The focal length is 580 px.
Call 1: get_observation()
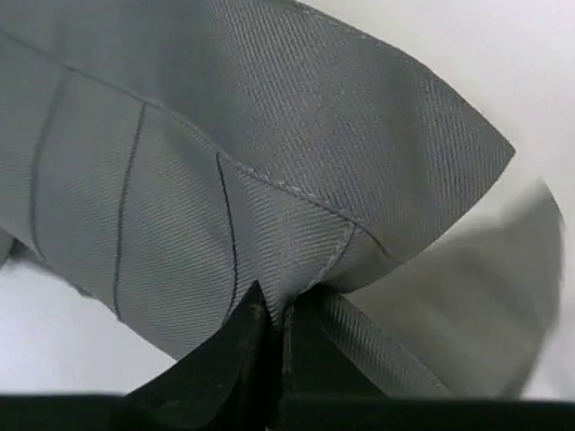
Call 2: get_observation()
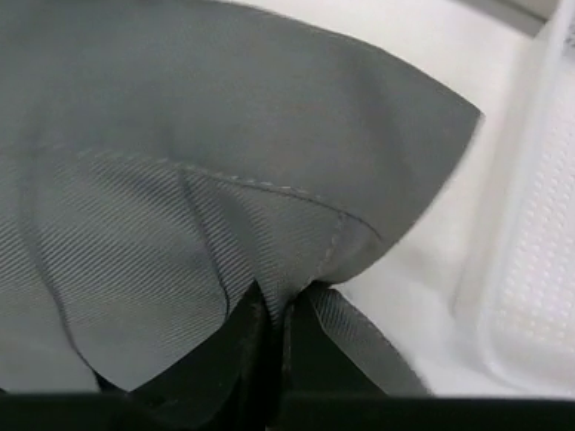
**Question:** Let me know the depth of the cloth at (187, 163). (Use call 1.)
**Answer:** about 15.3 centimetres

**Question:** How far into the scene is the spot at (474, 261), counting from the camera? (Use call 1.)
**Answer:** about 46.4 centimetres

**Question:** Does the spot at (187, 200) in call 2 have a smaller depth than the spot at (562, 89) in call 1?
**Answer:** yes

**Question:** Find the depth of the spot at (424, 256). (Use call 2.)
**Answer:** about 50.8 centimetres

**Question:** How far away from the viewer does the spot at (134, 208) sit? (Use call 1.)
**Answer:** about 16.5 centimetres

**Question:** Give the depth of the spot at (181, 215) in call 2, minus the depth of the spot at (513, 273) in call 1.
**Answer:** -31.9 centimetres

